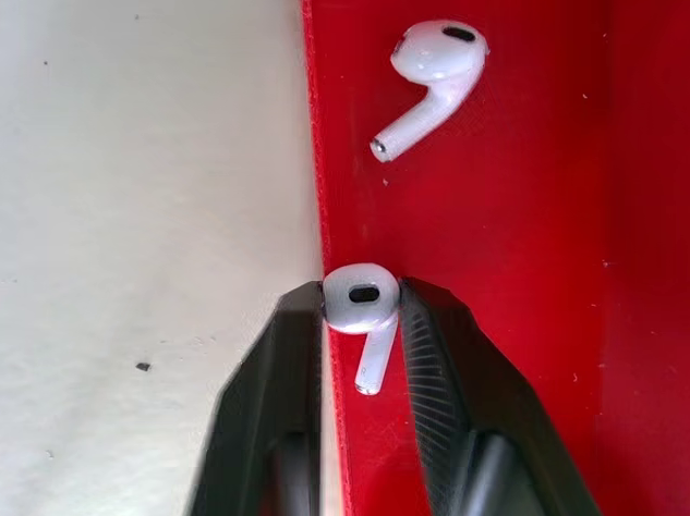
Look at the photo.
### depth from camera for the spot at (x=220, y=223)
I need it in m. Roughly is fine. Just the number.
0.11

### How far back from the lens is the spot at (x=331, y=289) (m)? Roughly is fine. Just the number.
0.10

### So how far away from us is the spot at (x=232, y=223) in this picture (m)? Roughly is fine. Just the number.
0.11

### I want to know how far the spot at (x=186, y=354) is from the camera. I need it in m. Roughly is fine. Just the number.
0.11

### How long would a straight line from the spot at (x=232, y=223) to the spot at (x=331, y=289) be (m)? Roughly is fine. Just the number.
0.03

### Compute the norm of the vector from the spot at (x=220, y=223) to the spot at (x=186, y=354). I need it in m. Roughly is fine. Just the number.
0.04

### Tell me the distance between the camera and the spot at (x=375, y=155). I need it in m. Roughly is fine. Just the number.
0.10

